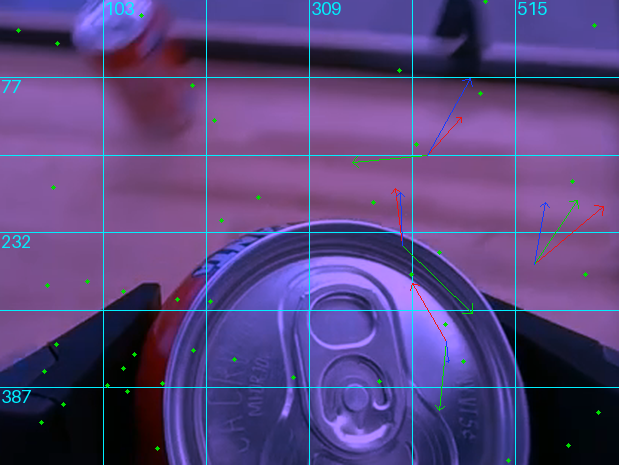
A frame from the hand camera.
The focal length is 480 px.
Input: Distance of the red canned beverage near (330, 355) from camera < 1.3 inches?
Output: No.
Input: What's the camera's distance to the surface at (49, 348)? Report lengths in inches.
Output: The depth is 2.8 inches.
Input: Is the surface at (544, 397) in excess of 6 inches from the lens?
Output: No.
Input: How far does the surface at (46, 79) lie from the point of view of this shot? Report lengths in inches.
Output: 18.1 inches or so.
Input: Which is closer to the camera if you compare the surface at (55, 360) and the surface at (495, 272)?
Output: The surface at (55, 360) is closer.
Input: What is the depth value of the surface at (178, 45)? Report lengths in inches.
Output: Somewhere near 18.0 inches.
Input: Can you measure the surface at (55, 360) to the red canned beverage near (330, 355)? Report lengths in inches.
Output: roughly 1.5 inches
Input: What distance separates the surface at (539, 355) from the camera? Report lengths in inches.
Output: I'd estimate 3.1 inches.
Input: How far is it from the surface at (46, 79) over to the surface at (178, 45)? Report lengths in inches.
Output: roughly 5.5 inches
